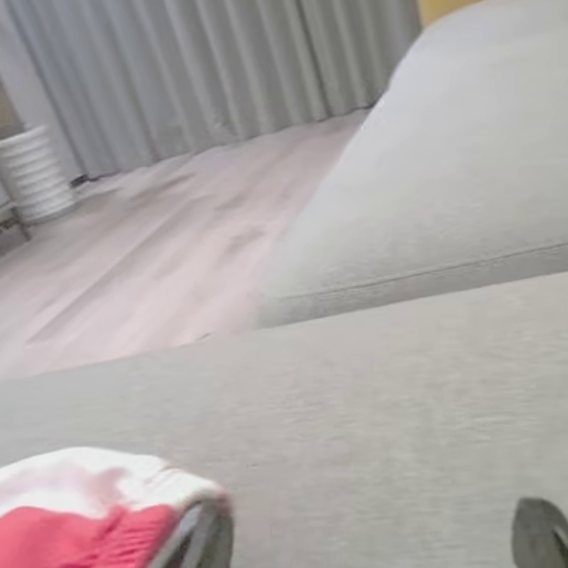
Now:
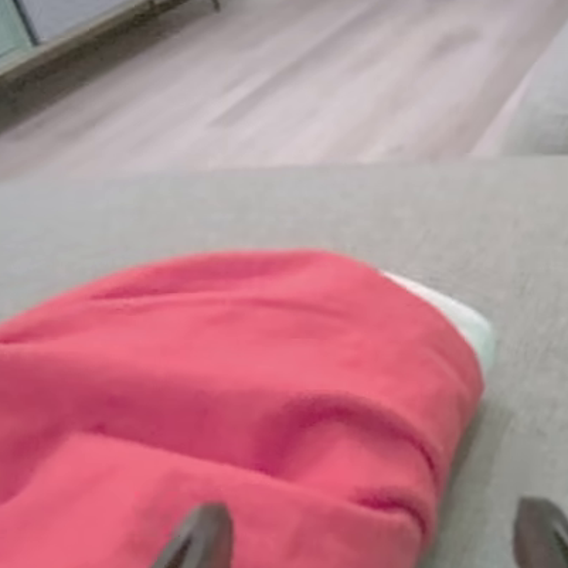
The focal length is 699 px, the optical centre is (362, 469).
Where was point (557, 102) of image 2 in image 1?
[277, 288]
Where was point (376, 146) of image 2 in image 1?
[184, 336]
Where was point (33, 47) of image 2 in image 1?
out of view
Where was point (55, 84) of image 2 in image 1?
out of view
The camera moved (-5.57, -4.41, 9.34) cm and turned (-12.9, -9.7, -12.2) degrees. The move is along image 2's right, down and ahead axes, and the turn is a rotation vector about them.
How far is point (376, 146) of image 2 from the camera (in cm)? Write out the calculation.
Match in image 1: (184, 336)
Lens distortion: small
Without the rotation = (184, 336) rotated by (12.9, 9.7, 12.2) degrees = (348, 144)
Disparity in x = 348 − 376 = -28 px
Pixels from centre = 348 − 362 = -14 px
Depth = (focal length × move right − pixels from centre × move ahead) ÷ disparity = (699 × (-5.57) − (-14) × 9.34) ÷ (-28) = (-3893.43 − (-130.76)) ÷ (-28) = -3762.67 ÷ (-28) = 134.4 cm
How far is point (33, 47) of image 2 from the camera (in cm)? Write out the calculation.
Match in image 1: out of view, so can't triangulate
Depth ≈ 199.9 cm
